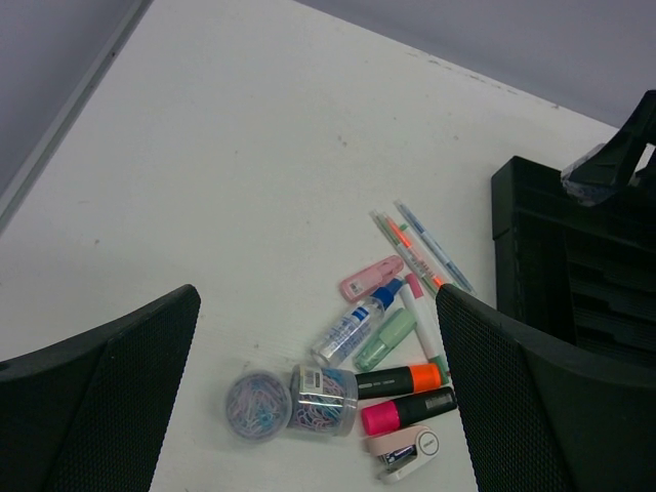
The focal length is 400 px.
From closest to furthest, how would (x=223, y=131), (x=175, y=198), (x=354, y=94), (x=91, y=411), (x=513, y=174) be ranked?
(x=91, y=411), (x=175, y=198), (x=223, y=131), (x=513, y=174), (x=354, y=94)

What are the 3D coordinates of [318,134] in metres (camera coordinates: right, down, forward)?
(-0.021, -0.150, 0.525)

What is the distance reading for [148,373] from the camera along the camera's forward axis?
0.369 ft

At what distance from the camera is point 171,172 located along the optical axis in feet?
1.474

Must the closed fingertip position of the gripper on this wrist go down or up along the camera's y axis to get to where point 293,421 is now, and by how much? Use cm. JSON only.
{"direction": "down", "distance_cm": 12.4}

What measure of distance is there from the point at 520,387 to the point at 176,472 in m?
0.351

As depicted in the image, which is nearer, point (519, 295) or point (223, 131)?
point (519, 295)

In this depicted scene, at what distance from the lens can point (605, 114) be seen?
2.386 feet

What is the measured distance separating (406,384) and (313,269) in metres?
0.157

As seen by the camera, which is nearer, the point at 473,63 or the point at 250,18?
the point at 250,18

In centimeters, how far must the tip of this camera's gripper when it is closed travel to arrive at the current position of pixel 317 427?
23.5

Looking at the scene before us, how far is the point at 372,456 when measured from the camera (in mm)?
386

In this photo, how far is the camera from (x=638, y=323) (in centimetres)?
53.3

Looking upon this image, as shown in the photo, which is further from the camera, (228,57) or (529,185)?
(529,185)

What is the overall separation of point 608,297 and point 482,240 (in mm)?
192

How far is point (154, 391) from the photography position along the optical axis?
0.381ft

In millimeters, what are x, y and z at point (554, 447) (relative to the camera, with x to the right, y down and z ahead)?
(39, 35, 71)

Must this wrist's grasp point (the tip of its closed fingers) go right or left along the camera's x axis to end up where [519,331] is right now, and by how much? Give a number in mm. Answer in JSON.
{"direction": "right", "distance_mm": 53}

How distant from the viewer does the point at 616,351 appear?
0.506m

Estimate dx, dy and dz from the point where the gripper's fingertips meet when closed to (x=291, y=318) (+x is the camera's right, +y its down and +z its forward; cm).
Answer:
(-3.7, 4.8, 27.1)

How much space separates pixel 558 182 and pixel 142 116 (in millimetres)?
556

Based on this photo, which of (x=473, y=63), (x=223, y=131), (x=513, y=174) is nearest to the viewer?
(x=223, y=131)

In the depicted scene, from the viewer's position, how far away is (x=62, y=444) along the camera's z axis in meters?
0.078

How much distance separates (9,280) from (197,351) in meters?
0.183

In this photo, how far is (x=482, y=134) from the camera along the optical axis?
2.002 ft

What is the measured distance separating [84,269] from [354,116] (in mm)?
379

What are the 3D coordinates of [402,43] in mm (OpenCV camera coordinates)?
(111, -336, 648)
